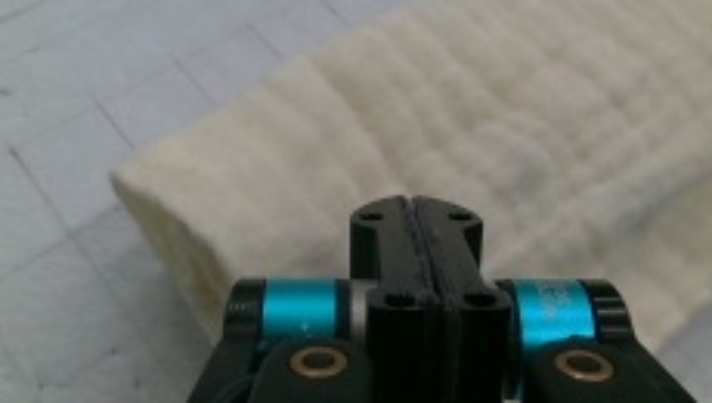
Length of the straight line joining pixel <78, 354> and pixel <4, 224>? (Unit: mm) Return JSON. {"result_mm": 30}
What is the distance between the camera and pixel <44, 364>? (Unit: mm) Return JSON. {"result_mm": 113}
In this picture, how far from the camera is pixel <78, 354>? (Unit: mm) Return JSON. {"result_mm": 115}
is pixel <4, 224> further away than 200 mm from cam
Return JSON. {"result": false}
Tell me how much more distant pixel <94, 113> is than pixel <181, 274>. (Unit: mm) Return JSON. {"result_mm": 30}
Distance from pixel <44, 364> to pixel <181, 274>? (Unit: mm) Return JSON. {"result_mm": 30}
Depth reading at pixel <13, 175>? (Unit: mm) Return JSON. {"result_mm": 130}
